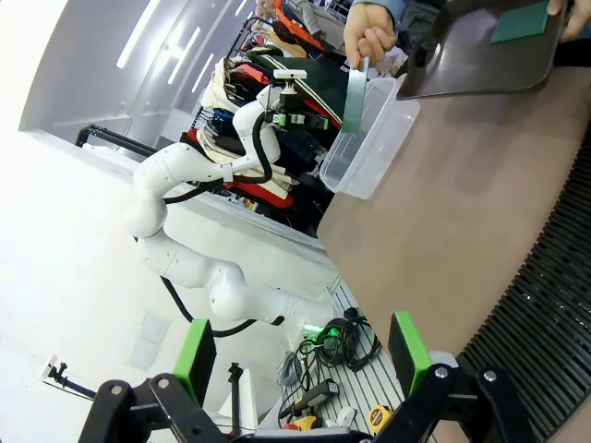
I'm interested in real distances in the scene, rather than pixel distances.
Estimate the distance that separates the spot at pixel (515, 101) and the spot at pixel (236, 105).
Best guess: 160.9 cm.
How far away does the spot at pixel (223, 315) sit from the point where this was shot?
The spot at pixel (223, 315) sits about 91.2 cm away.
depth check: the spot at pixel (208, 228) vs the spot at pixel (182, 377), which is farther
Looks like the spot at pixel (208, 228).
